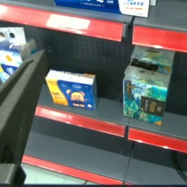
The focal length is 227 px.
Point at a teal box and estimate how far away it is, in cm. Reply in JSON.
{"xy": [147, 89], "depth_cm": 65.9}
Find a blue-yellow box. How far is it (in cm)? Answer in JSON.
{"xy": [72, 90], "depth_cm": 74.3}
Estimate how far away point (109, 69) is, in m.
0.96
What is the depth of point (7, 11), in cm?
55.2
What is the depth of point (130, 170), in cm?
100.5
